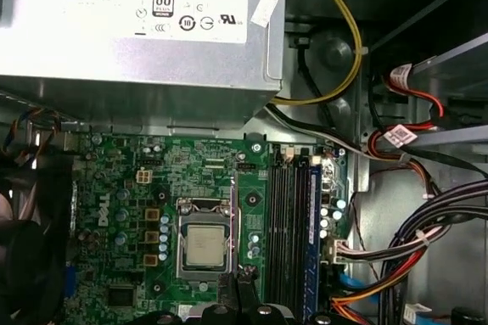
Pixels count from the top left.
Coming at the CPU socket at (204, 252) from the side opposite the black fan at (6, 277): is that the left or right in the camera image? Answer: right
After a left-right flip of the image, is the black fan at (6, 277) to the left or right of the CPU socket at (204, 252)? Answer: right
